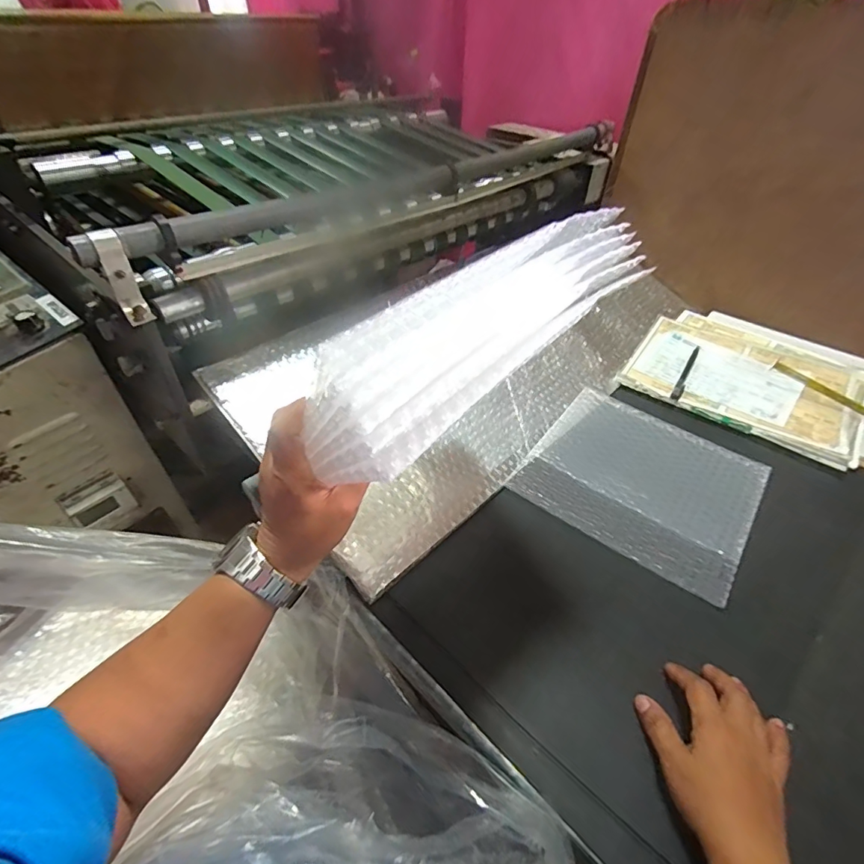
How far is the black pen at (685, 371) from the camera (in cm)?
73.3
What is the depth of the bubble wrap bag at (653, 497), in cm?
57.9
